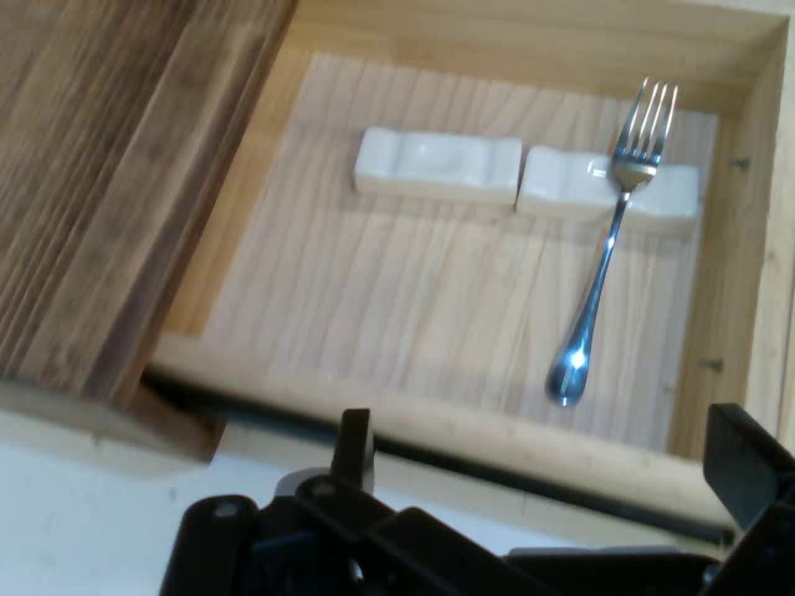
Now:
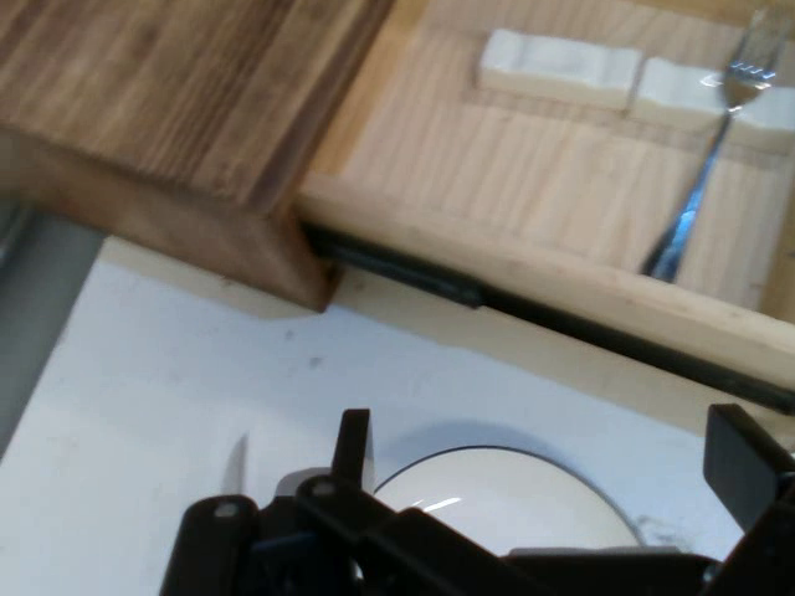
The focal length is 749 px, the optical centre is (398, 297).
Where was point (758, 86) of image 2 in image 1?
[649, 171]
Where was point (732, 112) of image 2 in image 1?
[624, 201]
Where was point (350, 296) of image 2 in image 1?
[239, 441]
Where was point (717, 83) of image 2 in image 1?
[606, 170]
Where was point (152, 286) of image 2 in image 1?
[13, 453]
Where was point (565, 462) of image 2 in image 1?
out of view
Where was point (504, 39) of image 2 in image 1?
[379, 139]
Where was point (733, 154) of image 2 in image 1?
[630, 244]
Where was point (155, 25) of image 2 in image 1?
out of view
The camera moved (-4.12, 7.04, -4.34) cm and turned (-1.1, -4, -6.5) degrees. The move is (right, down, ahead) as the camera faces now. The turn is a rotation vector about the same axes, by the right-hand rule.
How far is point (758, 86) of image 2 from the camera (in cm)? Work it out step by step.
Match in image 1: (649, 171)
Lens distortion: small
With the camera's turn undone = (649, 171) rotated by (1.1, 4, 6.5) degrees = (723, 186)
Disparity in y = 186 − 86 = 100 px
Pixels from centre = 186 − 297 = -111 px
Depth = (focal length × move down − pixels from centre × move ahead) / disparity = (749 × 7.04 − (-111) × (-4.34)) / 100 = (5272.96 − 481.74) / 100 = 4791.22 / 100 = 47.9 cm
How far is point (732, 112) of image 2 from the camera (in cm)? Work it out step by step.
Match in image 1: (624, 201)
Lens distortion: small
With the camera's turn undone = (624, 201) rotated by (1.1, 4, 6.5) degrees = (693, 214)
Disparity in y = 214 − 112 = 102 px
Pixels from centre = 214 − 297 = -83 px
Depth = (focal length × move down − pixels from centre × move ahead) / disparity = (749 × 7.04 − (-83) × (-4.34)) / 102 = (5272.96 − 360.22) / 102 = 4912.74 / 102 = 48.2 cm
